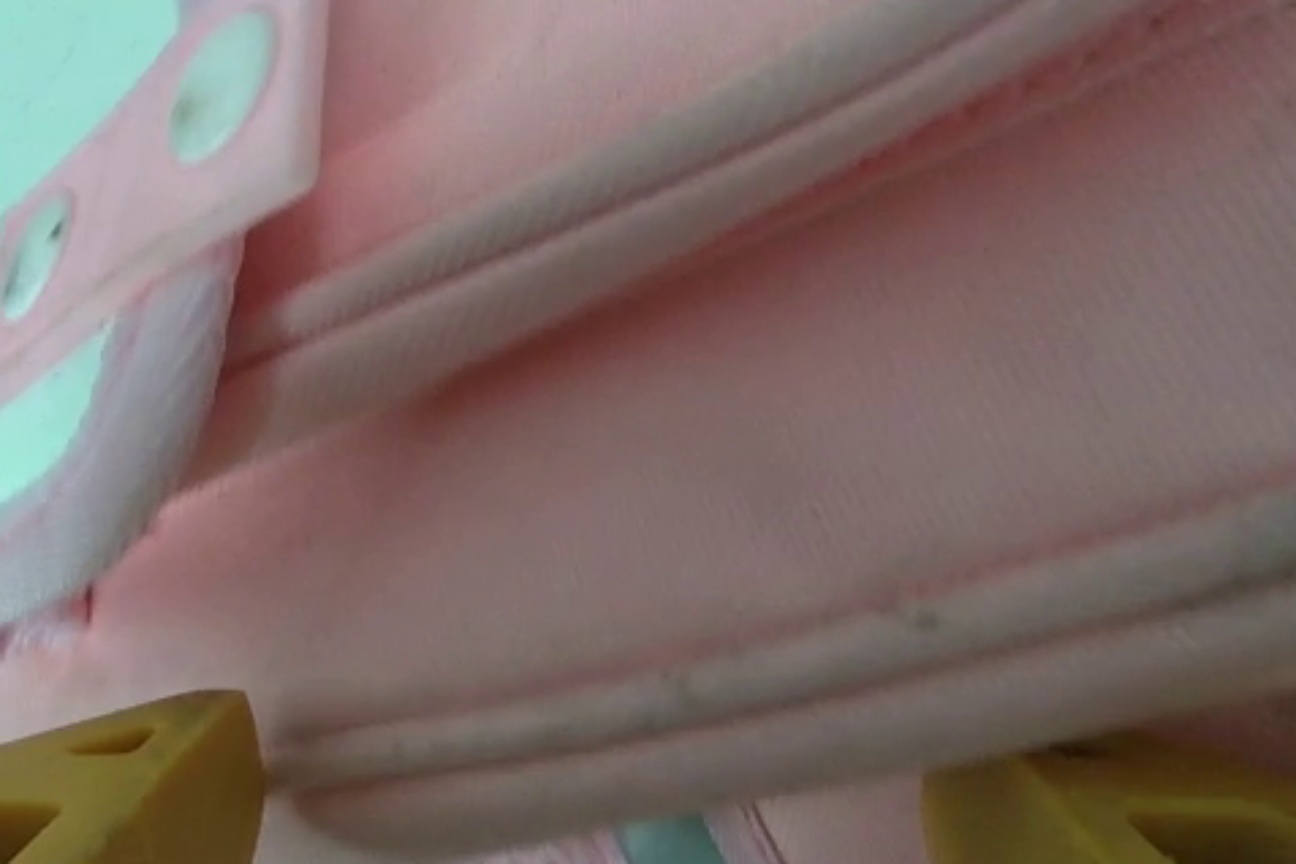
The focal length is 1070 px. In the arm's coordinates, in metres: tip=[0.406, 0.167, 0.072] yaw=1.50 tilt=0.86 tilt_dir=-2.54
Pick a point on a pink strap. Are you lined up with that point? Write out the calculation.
Pink strap: at (207, 145)
Going straight down, the gripper lands at: (608, 761)
Error right in the image ≈ -0.015 m
Error up in the image ≈ 0.050 m
Image right, in the arm's axes = (cos(yaw), sin(yaw)) = (cos(1.50), sin(1.50)) = (0.071, 0.997)
Image up, in the arm's axes = (-sin(yaw), cos(yaw)) = (-0.997, 0.071)
Move = error right * image right + error up * image up = -0.015 * (0.071, 0.997) + 0.050 * (-0.997, 0.071) = (-0.051, -0.011) m
New position = tip + move = (0.406, 0.167) + (-0.051, -0.011) = (0.355, 0.156) m
Distance to move = sqrt((-0.051)^2 + (-0.011)^2) = 0.052 m
Lined up (within 0.02 m)? 0.052 >= 0.02, so no
